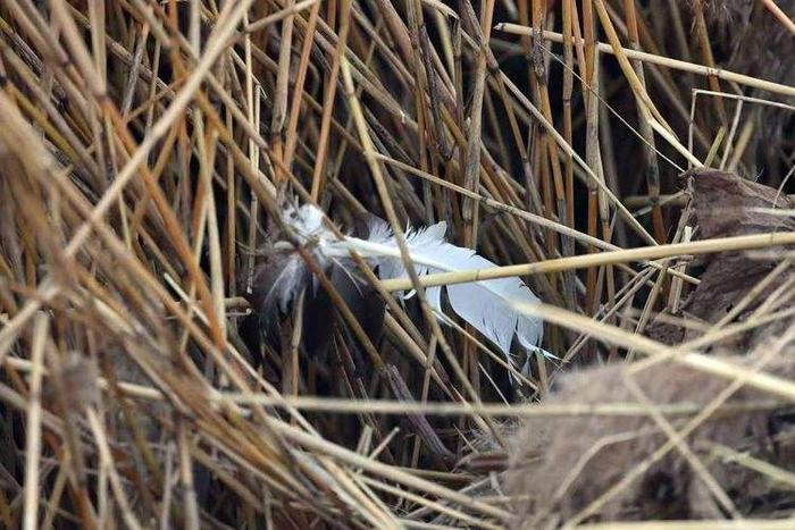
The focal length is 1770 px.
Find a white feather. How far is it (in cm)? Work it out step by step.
Location: (437, 260)
Opposite edges: (294, 210), (542, 326)
Apparent size = √((542 − 294)² + (326 − 210)²) = 274 px
Physical size ≈ 11.0 cm
Distance = focal length × physical size / apparent size = 1770 × 11.0 / 274 = 71.1 cm
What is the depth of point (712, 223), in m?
0.668
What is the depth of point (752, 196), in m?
0.670
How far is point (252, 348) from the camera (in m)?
0.711
